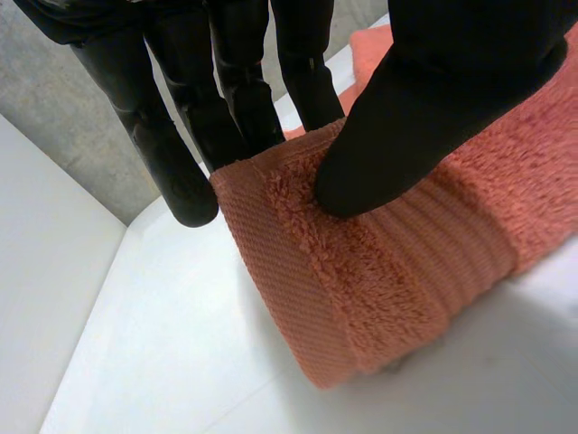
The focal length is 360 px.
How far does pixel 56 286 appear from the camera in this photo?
412mm

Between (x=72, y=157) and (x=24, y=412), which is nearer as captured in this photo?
(x=24, y=412)

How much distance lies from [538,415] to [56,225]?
1.813 feet

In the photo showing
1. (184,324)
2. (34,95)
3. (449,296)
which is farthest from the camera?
(34,95)

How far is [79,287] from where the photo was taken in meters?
0.44

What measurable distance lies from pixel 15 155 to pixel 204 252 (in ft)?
1.23

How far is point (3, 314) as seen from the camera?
0.34 meters

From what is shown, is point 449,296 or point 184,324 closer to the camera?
point 449,296

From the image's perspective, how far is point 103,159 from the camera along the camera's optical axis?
2.008 ft

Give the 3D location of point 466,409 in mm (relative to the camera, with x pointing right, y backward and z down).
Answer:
(63, -126, 68)

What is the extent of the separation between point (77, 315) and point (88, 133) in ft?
1.08

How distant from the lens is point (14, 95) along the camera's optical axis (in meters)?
0.55

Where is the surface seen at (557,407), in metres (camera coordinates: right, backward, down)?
(0.086, -0.113, 0.060)

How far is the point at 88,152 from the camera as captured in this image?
60.2cm

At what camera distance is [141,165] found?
0.63 m

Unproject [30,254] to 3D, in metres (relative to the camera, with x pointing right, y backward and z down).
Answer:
(-0.305, -0.413, 0.041)

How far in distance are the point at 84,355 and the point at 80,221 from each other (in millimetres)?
269

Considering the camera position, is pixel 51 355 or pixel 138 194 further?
pixel 138 194

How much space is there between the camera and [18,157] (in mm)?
516

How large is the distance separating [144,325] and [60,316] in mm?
144

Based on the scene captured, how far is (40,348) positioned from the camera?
34.2 cm

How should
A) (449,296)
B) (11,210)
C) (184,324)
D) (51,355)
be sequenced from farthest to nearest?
(11,210)
(51,355)
(184,324)
(449,296)

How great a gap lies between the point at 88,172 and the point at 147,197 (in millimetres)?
106
